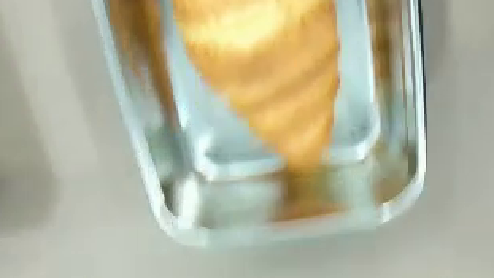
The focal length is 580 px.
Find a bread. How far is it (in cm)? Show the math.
Position in the image: (251, 3)
Endpoints: (183, 39), (334, 9)
Size in pixels = √((334 − 183)² + (39 − 9)²) = 154 px
Physical size ≈ 6.7 cm
Depth = focal length × physical size / size in pixels = 580 × 6.7 / 154 = 25.2 cm
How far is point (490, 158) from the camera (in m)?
0.32
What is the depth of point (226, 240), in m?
0.28
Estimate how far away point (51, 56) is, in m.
0.28
